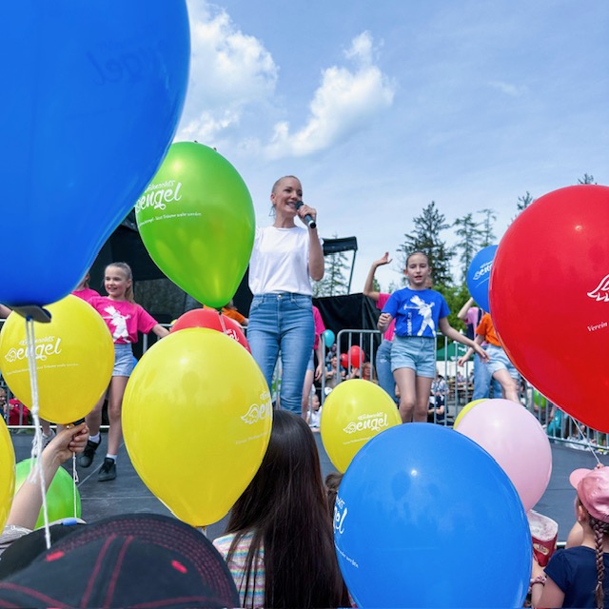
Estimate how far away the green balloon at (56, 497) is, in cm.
210.4
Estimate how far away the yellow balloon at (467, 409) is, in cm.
281.2
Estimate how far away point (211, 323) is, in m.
2.559
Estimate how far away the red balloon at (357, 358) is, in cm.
838.3
